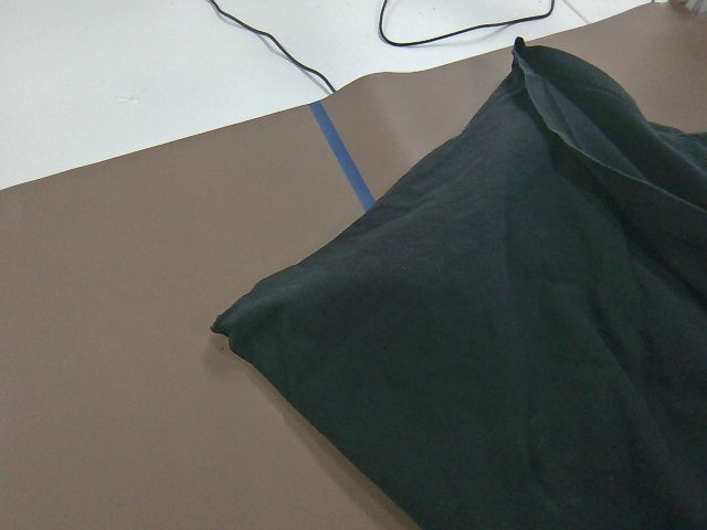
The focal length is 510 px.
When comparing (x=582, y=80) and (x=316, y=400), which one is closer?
(x=316, y=400)

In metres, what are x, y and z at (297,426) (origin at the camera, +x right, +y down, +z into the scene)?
(-0.032, 0.089, 0.289)

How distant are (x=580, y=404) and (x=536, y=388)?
0.082 ft

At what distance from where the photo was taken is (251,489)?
0.272 metres

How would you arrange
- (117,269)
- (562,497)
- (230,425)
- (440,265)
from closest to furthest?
(562,497) < (230,425) < (440,265) < (117,269)

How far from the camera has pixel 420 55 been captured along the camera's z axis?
0.621m

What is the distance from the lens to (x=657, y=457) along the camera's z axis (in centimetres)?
27.4

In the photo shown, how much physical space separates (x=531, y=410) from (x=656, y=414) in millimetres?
70

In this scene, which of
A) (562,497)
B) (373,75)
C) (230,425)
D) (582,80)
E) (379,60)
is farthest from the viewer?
(379,60)

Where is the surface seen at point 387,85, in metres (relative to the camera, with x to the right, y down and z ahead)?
(0.027, -0.152, 0.427)

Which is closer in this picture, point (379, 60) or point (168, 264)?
point (168, 264)

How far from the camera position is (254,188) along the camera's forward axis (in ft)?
1.231

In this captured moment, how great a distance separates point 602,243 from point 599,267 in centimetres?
2.0

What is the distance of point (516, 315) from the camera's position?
0.319 meters

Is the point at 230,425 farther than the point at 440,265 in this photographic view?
No

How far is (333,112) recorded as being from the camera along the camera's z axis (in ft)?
1.361

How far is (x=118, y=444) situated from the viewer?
284 mm

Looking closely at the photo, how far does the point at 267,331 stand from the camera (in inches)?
12.04

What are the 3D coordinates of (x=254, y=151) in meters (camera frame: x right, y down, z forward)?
(-0.076, -0.089, 0.393)

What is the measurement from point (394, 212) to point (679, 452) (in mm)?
215

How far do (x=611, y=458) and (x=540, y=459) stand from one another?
3.8 cm

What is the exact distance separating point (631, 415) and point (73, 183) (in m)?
0.400

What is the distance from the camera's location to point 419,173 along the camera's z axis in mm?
373
